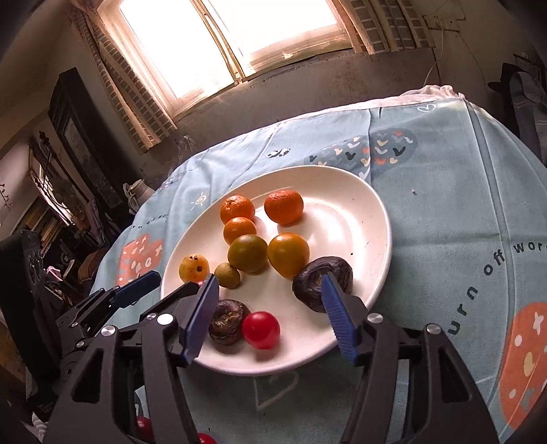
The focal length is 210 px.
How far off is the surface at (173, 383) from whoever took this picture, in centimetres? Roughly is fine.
about 4 centimetres
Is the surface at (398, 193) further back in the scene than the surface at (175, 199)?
nope
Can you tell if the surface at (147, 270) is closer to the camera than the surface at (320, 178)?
nope
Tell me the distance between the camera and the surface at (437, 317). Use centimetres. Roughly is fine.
about 11 centimetres
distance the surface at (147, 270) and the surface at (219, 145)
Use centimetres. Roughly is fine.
about 45 centimetres
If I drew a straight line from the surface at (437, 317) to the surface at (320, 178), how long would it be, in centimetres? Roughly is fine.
about 21 centimetres
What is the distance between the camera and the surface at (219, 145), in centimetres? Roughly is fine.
about 63 centimetres
